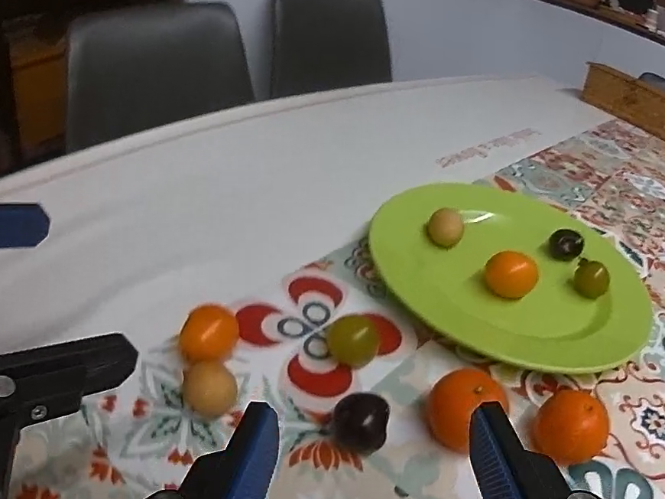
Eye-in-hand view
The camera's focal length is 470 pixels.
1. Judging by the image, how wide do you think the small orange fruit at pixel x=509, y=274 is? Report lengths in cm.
About 3.8 cm
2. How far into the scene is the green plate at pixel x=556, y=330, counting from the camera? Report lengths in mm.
About 302 mm
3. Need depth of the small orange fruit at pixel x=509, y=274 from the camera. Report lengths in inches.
About 12.2 in
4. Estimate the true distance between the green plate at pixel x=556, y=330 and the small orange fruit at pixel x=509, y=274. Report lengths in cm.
About 5.0 cm
